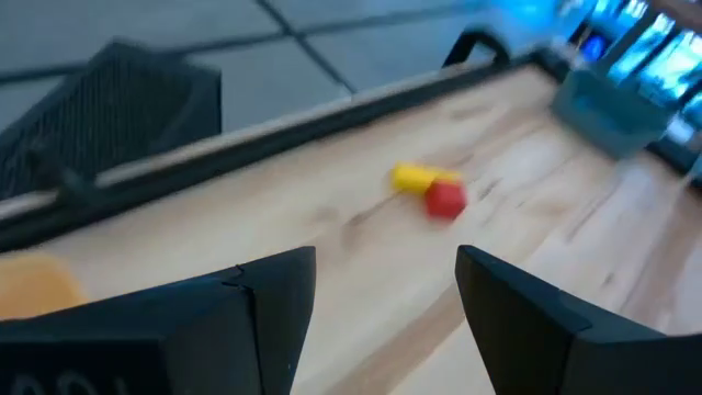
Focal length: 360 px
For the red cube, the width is 41 millimetres.
